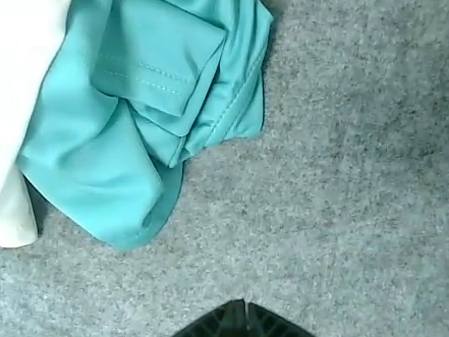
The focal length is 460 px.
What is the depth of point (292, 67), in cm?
23.1
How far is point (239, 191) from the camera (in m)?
0.244
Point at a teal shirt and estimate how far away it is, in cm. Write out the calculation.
Pixel: (154, 75)
Endpoints: (47, 72), (241, 137)
Size in pixels = √((241 − 47)² + (137 − 72)²) = 205 px
True size ≈ 9.1 cm
Distance = focal length × true size / size in pixels = 460 × 9.1 / 205 = 20.4 cm
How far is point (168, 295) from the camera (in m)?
0.259
